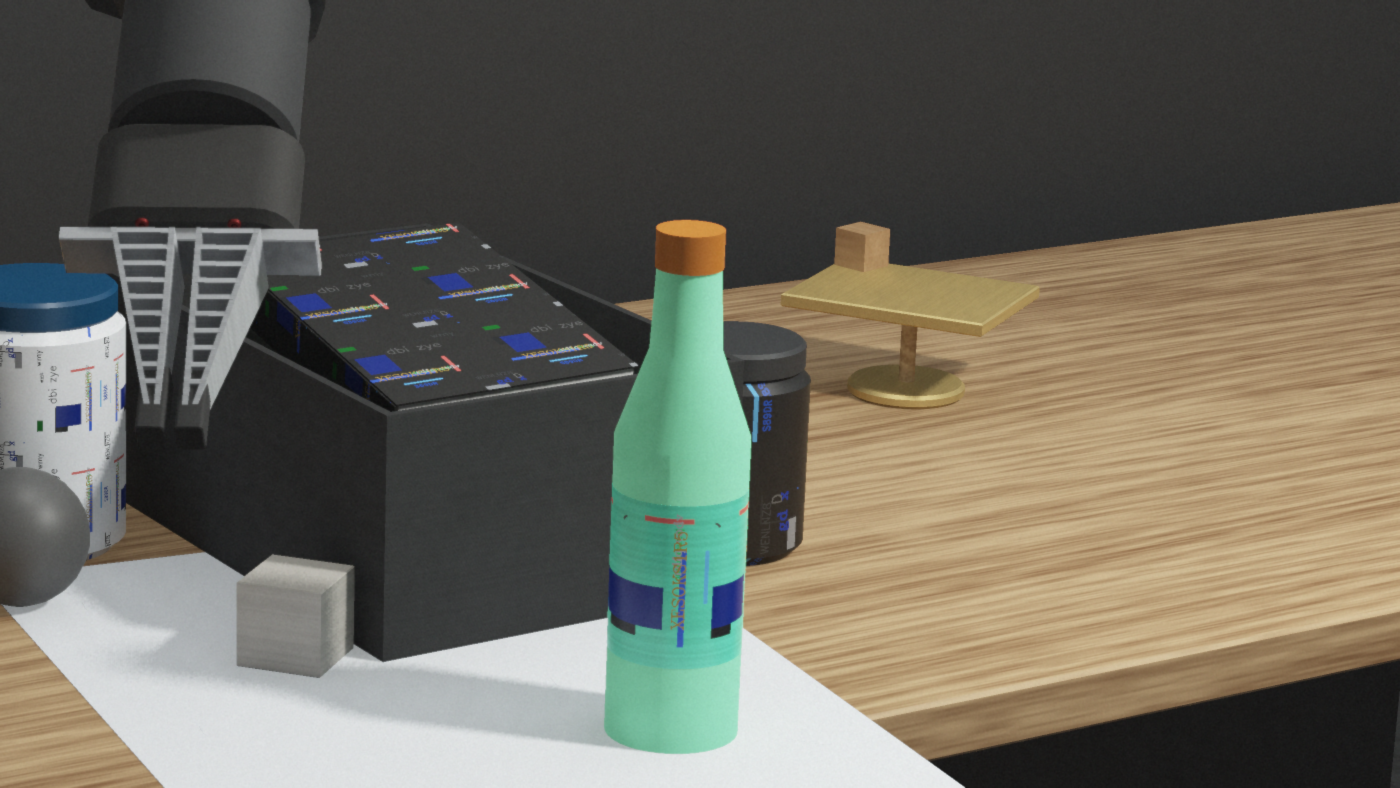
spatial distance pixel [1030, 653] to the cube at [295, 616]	1 foot
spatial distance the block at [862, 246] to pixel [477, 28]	1 foot
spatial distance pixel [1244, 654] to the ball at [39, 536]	2 feet
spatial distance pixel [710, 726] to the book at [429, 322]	1 foot
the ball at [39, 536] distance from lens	6 feet
